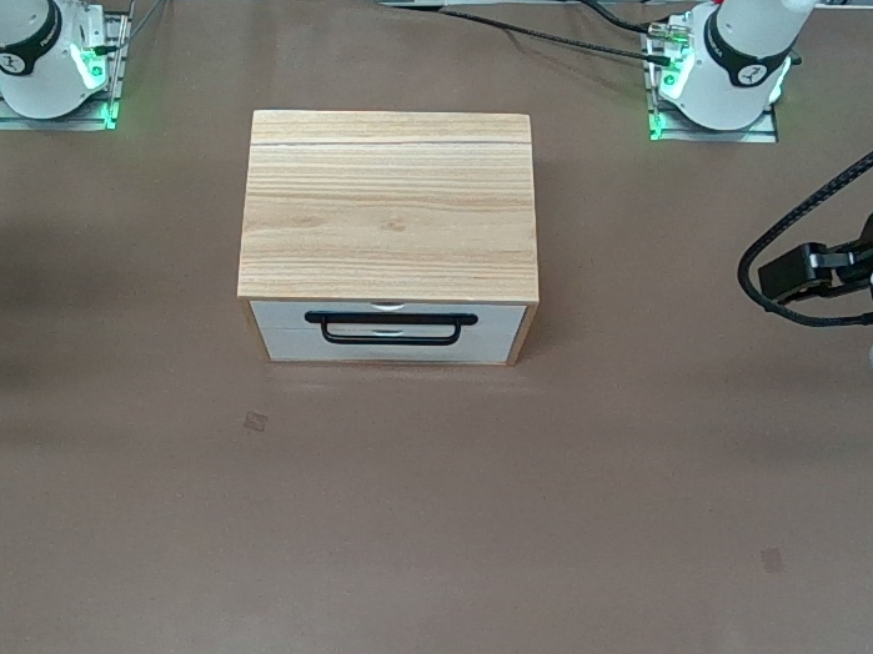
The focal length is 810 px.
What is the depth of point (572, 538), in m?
1.06
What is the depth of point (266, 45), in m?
1.31
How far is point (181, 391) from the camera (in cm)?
112.7
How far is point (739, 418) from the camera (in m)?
1.11
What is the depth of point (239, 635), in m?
1.02
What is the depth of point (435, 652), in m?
1.01
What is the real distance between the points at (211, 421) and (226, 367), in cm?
8.1
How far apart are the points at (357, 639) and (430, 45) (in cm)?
92.4
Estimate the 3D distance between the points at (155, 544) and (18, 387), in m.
0.30
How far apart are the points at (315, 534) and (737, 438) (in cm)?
58.3
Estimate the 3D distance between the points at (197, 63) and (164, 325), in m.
0.46
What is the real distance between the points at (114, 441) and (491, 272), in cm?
55.3
